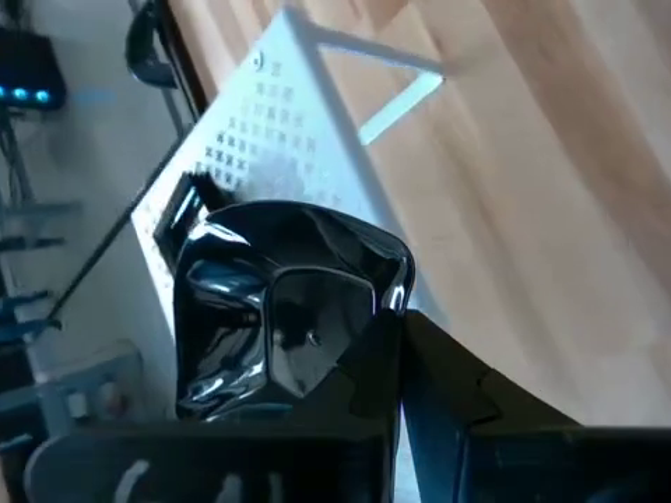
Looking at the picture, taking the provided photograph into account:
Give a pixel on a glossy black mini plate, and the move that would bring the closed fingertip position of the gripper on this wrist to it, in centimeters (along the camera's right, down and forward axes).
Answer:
(280,320), offset (-3.3, 0.0, 2.5)

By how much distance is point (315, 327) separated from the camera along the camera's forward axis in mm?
129

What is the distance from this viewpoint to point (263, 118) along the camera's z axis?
0.249 meters

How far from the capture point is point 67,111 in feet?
10.648

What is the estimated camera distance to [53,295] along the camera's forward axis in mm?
3548

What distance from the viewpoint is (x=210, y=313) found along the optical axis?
0.142m

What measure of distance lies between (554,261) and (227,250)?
24.2cm

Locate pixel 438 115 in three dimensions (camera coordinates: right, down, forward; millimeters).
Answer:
(80, -105, 346)

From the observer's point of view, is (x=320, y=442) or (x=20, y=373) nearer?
(x=320, y=442)

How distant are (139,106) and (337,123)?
266.8cm

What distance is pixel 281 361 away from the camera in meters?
0.133

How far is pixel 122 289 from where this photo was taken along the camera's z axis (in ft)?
9.621

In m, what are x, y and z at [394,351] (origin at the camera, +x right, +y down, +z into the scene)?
(0.011, 0.018, 0.080)

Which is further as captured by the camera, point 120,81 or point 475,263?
point 120,81

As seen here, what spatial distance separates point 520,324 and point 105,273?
3.212 meters

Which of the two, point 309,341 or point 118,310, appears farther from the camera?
point 118,310

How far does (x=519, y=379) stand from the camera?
1.071ft

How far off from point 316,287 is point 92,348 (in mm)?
3802
